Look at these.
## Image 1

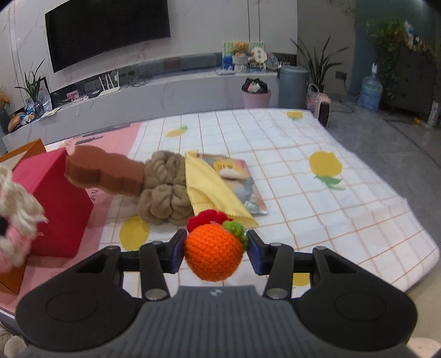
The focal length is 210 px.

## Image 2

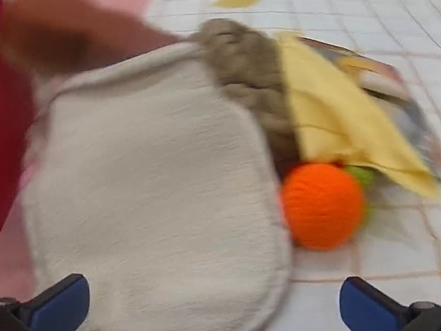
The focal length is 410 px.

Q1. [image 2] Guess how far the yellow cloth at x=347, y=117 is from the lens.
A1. Close to 20.8 cm.

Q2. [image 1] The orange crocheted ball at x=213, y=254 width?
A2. 3.6 cm, roughly.

